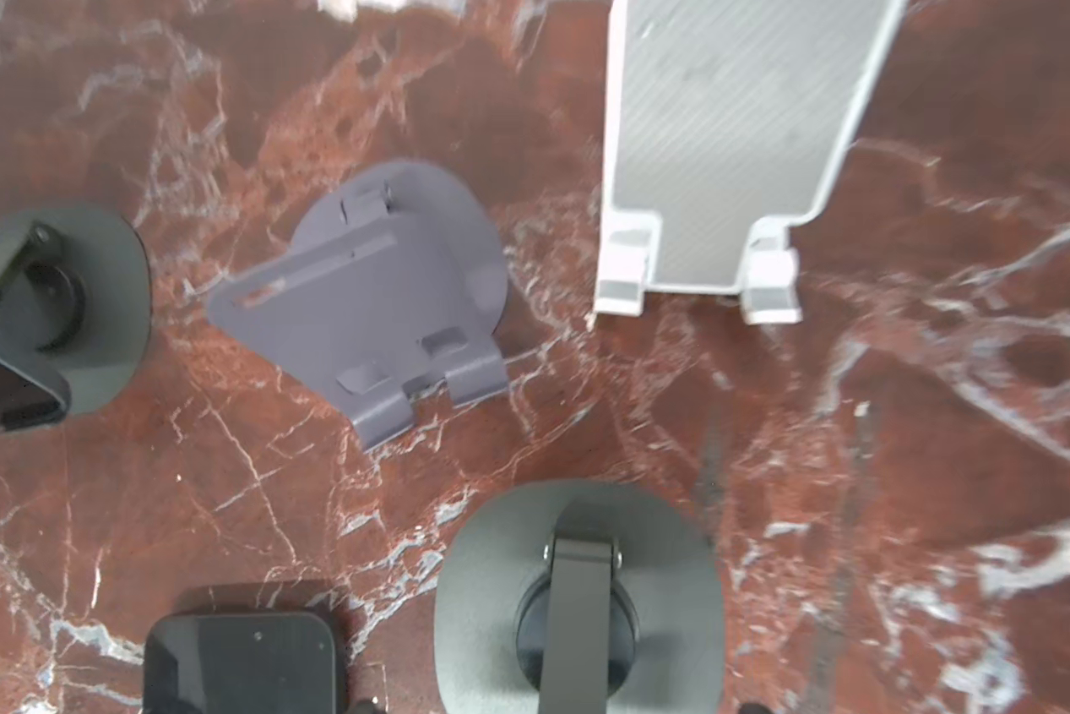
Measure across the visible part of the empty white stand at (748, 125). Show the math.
Physical size ≈ 6.6 cm
Edges: (606, 117), (855, 131)
Size in the image = √((855 − 606)² + (131 − 117)²) = 249 px
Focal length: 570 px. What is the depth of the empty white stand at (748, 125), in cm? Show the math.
Depth = focal length × physical size ÷ size in the image = 570 × 6.6 ÷ 249 = 15.1 cm
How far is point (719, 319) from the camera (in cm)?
21.2
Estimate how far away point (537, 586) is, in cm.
16.0
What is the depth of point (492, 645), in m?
0.163
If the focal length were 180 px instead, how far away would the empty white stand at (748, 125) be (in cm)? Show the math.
Depth = focal length × physical size ÷ size in the image = 180 × 6.6 ÷ 249 = 4.8 cm
